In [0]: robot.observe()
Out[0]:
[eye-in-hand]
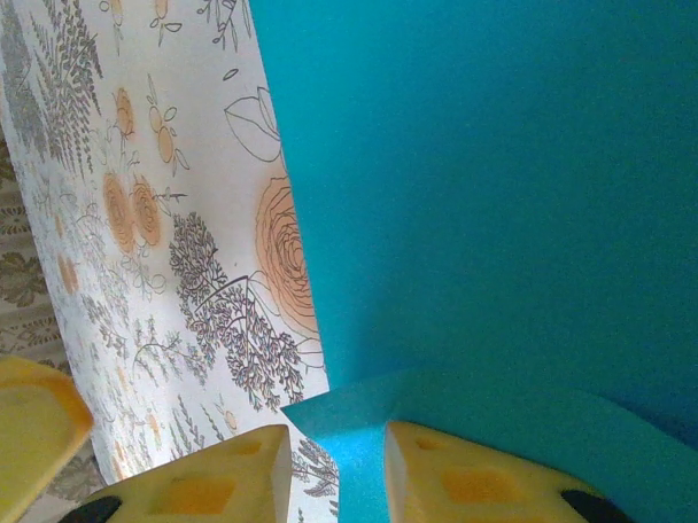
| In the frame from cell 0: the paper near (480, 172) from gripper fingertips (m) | 0.061 |
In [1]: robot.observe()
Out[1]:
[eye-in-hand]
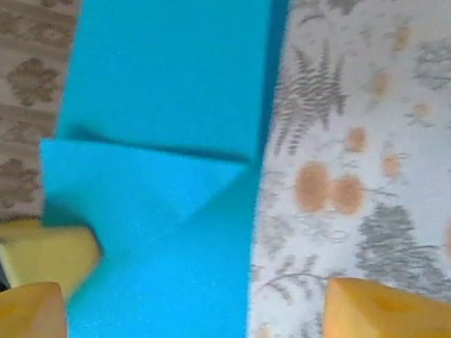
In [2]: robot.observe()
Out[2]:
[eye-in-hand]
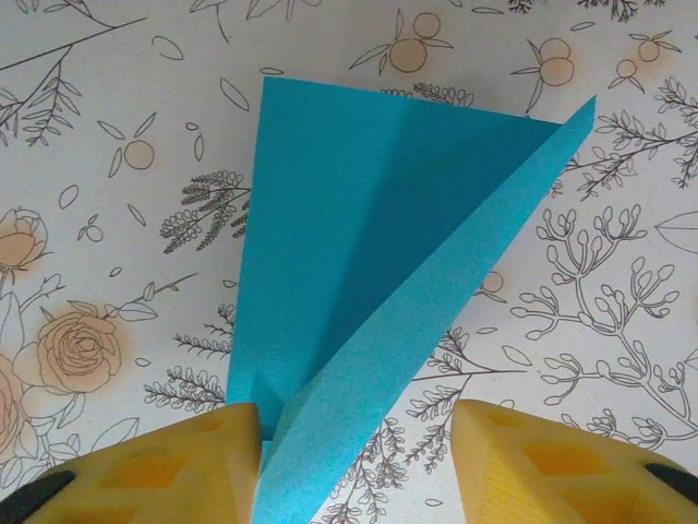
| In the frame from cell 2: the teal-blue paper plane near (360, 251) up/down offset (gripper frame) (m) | 0.022 up |
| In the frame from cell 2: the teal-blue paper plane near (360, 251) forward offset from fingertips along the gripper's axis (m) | 0.045 |
